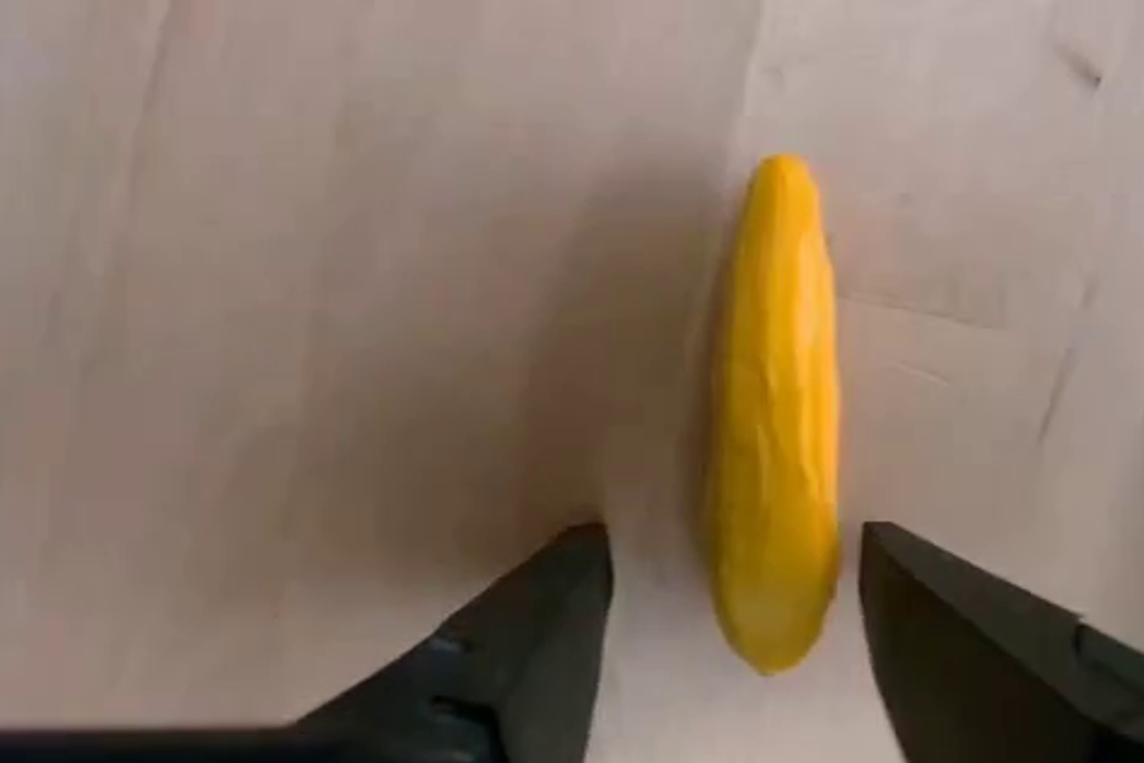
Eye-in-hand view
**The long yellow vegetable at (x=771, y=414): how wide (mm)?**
Width-wise, the long yellow vegetable at (x=771, y=414) comes in at 15 millimeters.

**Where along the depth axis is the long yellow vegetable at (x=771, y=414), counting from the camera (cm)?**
The z-distance from the camera to the long yellow vegetable at (x=771, y=414) is 9.0 centimeters.

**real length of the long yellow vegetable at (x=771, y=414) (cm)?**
Along its longest axis, the long yellow vegetable at (x=771, y=414) measures 6.2 centimeters.

